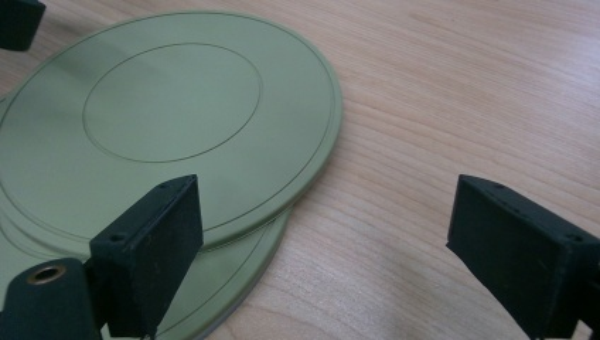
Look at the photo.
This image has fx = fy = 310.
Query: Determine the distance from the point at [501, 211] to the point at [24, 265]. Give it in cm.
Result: 14.9 centimetres
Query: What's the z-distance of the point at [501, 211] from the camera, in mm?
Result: 71 millimetres
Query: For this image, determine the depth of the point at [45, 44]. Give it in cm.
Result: 19.5 centimetres
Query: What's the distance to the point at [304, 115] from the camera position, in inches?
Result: 5.7 inches
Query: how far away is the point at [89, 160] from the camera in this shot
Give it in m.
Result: 0.128 metres
